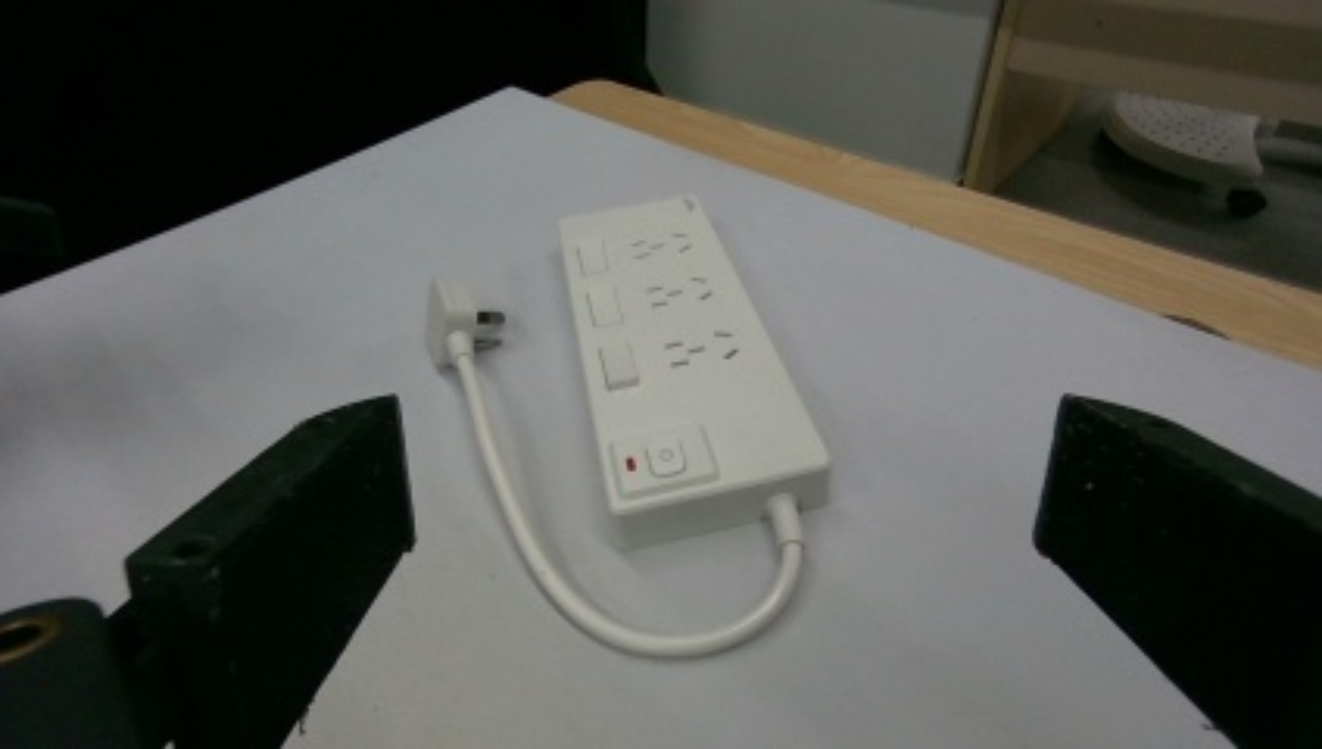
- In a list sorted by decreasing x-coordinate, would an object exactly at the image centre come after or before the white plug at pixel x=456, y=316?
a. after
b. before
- b
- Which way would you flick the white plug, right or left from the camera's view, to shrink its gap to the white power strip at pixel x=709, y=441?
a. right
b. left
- a
